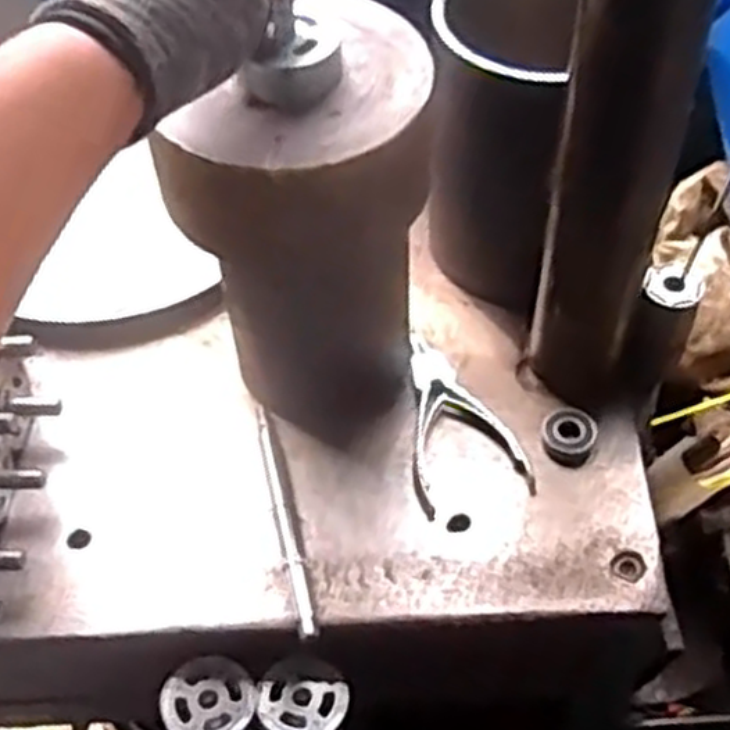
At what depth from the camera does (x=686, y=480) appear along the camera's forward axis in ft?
2.414

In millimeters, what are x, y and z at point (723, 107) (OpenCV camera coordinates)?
(310, -221, 912)

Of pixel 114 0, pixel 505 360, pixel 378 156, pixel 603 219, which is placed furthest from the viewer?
pixel 505 360

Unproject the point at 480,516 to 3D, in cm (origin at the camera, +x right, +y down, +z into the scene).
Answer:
(7.1, 9.3, 63.5)

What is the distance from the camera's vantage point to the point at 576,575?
605 mm

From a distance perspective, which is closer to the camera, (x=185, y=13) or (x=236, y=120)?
(x=185, y=13)

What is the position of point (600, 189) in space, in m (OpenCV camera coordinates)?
(0.127, -0.094, 0.572)

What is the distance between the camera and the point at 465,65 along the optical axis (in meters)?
0.642

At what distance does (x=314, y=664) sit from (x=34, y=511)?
19.3cm

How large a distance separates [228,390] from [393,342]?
0.129 metres

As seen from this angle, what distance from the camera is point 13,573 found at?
612 millimetres

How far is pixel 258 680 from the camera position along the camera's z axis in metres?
0.604

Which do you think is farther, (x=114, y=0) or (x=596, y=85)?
(x=596, y=85)

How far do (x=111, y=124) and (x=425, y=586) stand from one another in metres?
0.322

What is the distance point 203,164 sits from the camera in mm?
522

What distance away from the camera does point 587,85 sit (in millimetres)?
530

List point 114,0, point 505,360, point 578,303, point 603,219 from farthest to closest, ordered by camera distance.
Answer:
point 505,360 > point 578,303 > point 603,219 > point 114,0

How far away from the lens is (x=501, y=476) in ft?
2.139

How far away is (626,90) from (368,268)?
0.554ft

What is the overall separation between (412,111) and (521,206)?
13.1 centimetres

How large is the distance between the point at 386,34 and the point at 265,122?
89mm

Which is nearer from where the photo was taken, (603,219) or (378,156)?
(378,156)

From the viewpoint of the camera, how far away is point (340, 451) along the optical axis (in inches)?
26.31
